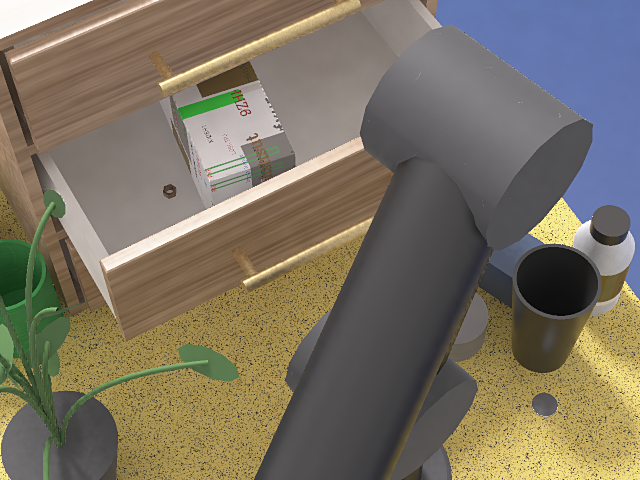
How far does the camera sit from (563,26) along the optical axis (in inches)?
92.42

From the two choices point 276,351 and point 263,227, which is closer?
point 263,227

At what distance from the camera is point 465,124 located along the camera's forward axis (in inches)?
26.66

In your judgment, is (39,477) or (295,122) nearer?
(39,477)

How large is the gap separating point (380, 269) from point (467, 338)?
15.16 inches

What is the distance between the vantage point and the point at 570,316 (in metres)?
0.98

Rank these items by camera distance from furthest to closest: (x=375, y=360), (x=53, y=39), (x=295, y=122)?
(x=295, y=122) → (x=53, y=39) → (x=375, y=360)

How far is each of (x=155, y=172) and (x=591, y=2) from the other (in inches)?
60.15

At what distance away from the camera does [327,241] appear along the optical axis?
3.069 feet

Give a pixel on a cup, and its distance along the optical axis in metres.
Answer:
[551, 292], 1.056 metres

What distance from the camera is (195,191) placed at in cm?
102.5

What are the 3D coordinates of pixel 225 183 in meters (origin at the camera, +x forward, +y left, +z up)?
(0.950, 0.069, 0.041)

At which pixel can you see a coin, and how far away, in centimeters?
[544, 405], 105.0 centimeters

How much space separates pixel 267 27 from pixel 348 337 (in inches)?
13.14

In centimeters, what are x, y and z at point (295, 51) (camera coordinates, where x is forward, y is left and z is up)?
(110.4, 2.1, 15.9)

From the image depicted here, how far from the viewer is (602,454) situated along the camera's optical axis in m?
1.03

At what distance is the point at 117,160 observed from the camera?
1.04 m

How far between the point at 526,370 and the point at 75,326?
377 millimetres

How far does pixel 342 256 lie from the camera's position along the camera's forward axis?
1135 millimetres
